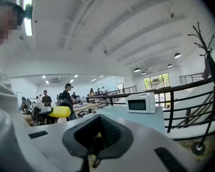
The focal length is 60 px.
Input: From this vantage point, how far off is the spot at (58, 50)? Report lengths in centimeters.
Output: ~185.3 cm
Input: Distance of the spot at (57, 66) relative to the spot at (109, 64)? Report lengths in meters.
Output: ~3.372 m
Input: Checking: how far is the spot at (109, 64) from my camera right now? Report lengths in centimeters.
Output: ~422.2 cm
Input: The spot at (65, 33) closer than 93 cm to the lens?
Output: no
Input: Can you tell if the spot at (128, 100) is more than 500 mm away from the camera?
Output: yes
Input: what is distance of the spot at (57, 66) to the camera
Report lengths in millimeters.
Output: ~1847 mm
